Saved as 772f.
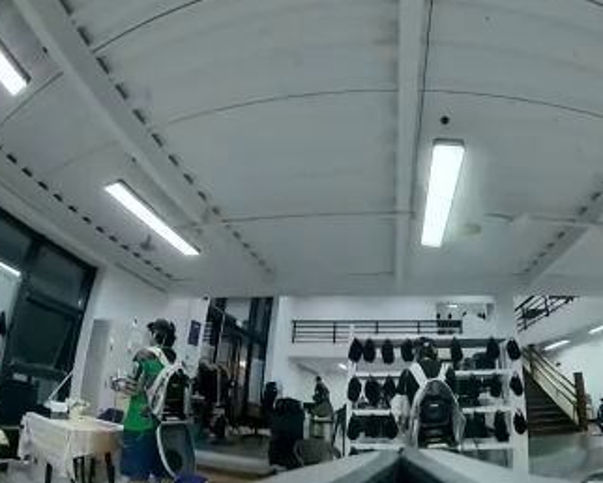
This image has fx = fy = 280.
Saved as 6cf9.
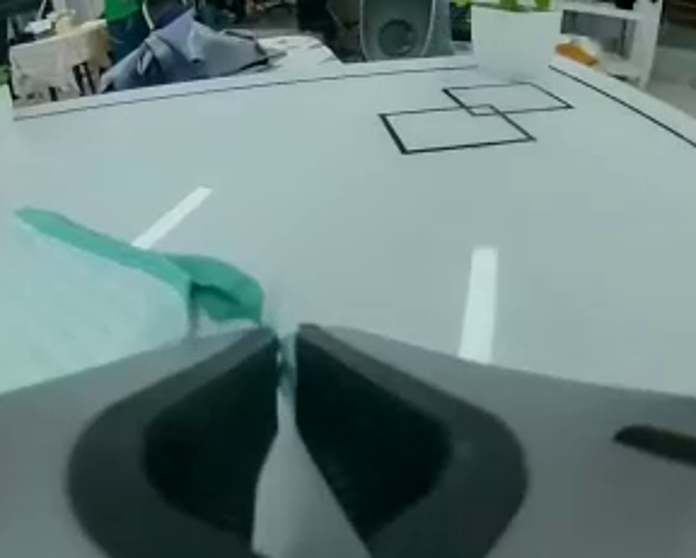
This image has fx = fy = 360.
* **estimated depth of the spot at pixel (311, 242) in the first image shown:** 11.0 feet
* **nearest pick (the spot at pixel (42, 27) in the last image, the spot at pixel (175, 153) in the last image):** the spot at pixel (175, 153) in the last image
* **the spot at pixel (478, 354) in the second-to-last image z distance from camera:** 8.4 feet
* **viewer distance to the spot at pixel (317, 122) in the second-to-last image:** 6.6 feet
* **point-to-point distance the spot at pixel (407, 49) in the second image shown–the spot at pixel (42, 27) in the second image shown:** 8.0 feet
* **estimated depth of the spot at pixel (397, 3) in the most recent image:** 4.0 feet
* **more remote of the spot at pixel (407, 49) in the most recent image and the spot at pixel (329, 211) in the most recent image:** the spot at pixel (407, 49) in the most recent image
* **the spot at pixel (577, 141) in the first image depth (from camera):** 4.8 feet
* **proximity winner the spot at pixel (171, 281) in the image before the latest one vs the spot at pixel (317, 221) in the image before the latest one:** the spot at pixel (317, 221) in the image before the latest one
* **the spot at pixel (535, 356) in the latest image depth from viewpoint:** 0.4 feet
